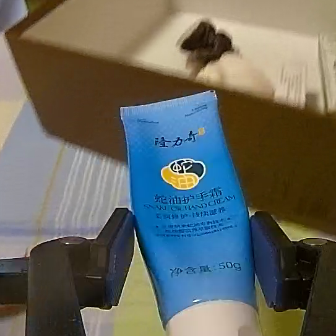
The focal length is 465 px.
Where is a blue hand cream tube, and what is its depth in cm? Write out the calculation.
Location: (189, 196)
Edges: (138, 237), (248, 216)
Span in pixels = √((248 − 138)² + (237 − 216)²) = 112 px
Actual span ≈ 3.2 cm
Distance = focal length × actual span / span in pixels = 465 × 3.2 / 112 = 13.3 cm
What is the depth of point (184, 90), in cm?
29.6
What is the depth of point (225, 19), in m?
0.558
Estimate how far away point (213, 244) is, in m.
0.125
